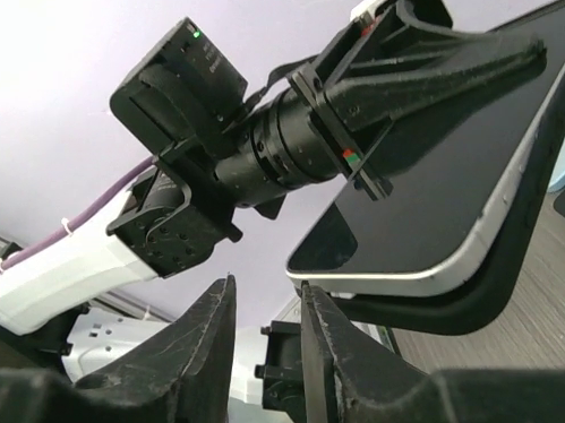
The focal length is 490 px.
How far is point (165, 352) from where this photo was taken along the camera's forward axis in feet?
0.286

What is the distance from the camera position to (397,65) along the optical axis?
21.3cm

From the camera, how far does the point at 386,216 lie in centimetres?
15.8

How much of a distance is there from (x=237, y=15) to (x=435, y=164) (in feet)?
1.729

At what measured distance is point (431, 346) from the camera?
511 mm

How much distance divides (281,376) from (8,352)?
24.6cm

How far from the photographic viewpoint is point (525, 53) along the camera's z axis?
0.552 feet

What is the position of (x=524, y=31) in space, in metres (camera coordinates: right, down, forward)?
(0.087, -0.065, 0.179)

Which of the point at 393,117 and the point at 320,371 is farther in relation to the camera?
the point at 393,117

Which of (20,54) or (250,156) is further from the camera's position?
(20,54)

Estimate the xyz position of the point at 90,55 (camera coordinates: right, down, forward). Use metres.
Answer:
(-0.248, -0.199, 0.633)

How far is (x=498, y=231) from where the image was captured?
0.132 m

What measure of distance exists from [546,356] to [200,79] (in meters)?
0.349

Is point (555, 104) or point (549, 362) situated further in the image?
point (549, 362)

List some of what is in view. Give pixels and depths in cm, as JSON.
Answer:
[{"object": "phone", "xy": [448, 178], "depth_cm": 15.1}]

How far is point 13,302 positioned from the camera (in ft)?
1.339

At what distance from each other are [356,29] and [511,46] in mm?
110

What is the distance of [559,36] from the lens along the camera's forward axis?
169 millimetres
